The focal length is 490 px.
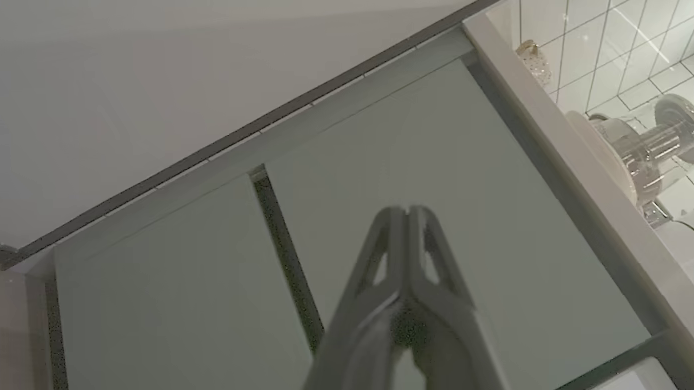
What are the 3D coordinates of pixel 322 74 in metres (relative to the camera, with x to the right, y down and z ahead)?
(-0.039, -0.195, 0.798)

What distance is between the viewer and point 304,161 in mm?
806

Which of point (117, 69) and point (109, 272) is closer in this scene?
point (117, 69)

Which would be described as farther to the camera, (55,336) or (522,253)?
(55,336)

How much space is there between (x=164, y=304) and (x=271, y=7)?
18.53 inches

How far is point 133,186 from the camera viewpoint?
904 mm

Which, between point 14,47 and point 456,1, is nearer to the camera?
point 14,47

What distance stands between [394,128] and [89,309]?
0.561 metres

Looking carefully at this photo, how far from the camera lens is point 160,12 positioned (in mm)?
606

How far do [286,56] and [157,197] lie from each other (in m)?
0.347

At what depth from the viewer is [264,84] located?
77.6 centimetres

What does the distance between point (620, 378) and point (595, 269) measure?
0.128m

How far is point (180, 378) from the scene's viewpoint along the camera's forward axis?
741 mm

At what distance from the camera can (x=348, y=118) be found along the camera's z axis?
2.642 ft

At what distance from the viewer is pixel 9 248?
941 millimetres

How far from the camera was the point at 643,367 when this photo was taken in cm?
54.9

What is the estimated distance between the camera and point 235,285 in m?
0.767

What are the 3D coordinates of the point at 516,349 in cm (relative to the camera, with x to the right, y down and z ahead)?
(20.4, 18.7, 58.6)

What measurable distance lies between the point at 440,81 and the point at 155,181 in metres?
0.514

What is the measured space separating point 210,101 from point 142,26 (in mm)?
173

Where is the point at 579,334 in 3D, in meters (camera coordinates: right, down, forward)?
(0.278, 0.169, 0.571)
